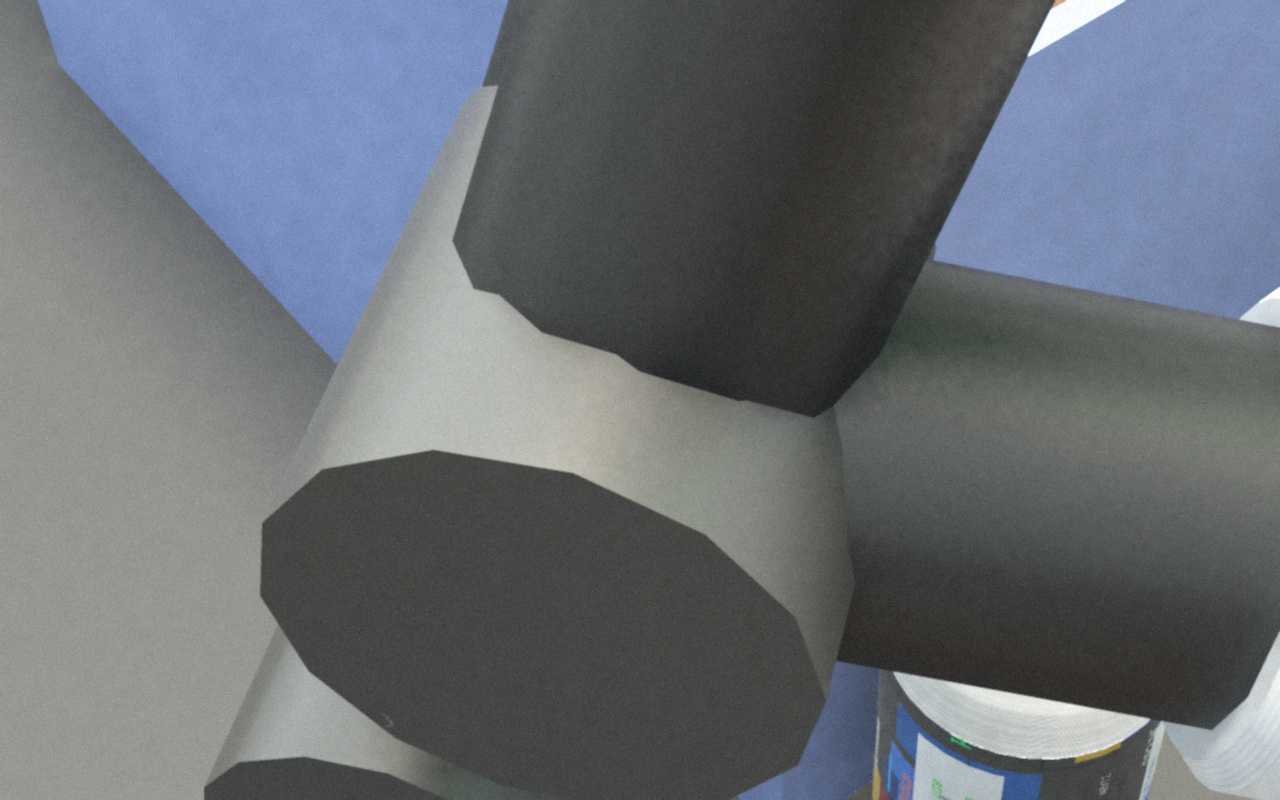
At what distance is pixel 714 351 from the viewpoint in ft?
0.646

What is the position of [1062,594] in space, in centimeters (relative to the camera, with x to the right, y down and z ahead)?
(4.3, 2.0, 21.5)

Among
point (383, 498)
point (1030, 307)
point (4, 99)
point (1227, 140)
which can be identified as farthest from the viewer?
point (4, 99)

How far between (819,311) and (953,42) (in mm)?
31

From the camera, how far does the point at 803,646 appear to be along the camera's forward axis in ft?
0.657

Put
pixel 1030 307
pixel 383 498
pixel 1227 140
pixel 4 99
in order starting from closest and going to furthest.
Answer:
pixel 383 498 < pixel 1030 307 < pixel 1227 140 < pixel 4 99

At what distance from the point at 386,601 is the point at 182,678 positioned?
372 millimetres

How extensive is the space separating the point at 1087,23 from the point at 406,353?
0.724 ft

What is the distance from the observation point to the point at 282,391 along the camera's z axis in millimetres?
636

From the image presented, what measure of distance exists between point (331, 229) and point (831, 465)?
1.276 feet

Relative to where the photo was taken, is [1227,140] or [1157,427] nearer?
[1157,427]

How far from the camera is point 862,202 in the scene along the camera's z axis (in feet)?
0.614

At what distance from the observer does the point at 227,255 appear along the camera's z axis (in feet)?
2.221

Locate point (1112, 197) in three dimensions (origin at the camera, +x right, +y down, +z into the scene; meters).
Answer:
(0.097, -0.042, 0.434)

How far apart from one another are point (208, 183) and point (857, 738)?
0.282 meters

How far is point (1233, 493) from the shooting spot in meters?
0.214

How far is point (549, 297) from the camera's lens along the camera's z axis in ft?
0.652

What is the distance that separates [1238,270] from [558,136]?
335 mm

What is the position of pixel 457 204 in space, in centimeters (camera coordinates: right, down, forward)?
(-1.9, -2.1, 22.1)

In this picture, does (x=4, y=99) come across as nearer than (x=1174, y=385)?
No

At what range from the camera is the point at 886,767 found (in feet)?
1.533

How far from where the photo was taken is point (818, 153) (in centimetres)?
18.1
